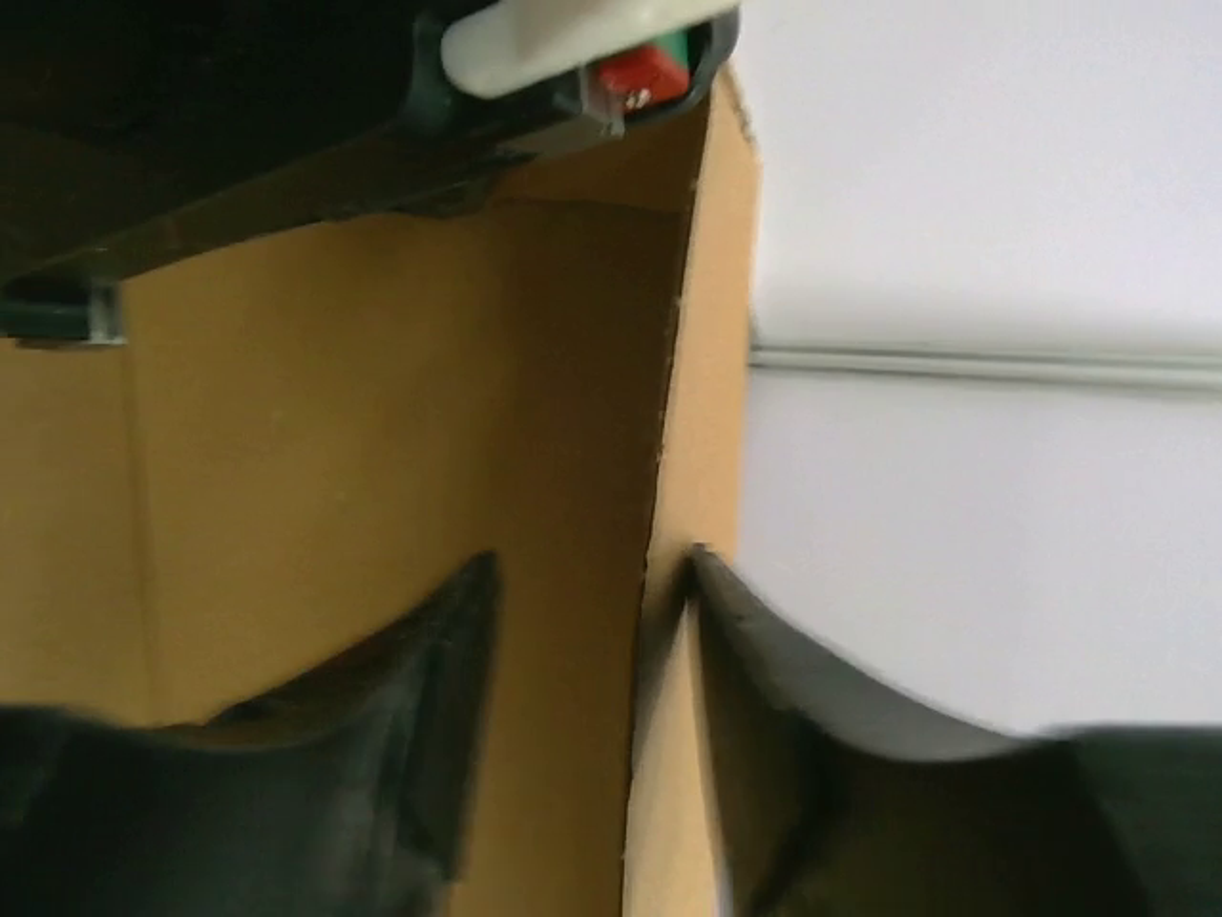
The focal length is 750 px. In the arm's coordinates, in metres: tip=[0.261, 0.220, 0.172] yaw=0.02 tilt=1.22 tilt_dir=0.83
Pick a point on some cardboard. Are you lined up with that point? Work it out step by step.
Cardboard: at (354, 405)
Spot straight below the gripper: (286, 523)
Offset right in the image ≈ 0.008 m
Offset up in the image ≈ 0.030 m
Image right, in the arm's axes = (cos(yaw), sin(yaw)) = (cos(0.02), sin(0.02)) = (1.000, 0.020)
Image up, in the arm's axes = (-sin(yaw), cos(yaw)) = (-0.020, 1.000)
Move = offset right × image right + offset up × image up = 0.008 × (1.000, 0.020) + 0.030 × (-0.020, 1.000) = (0.007, 0.030) m
New position = tip + move = (0.261, 0.220) + (0.007, 0.030) = (0.268, 0.250) m
Distance to move = √(0.007² + 0.030²) = 0.031 m
Lined up (within 0.02 m)? 0.031 ≥ 0.02, so no
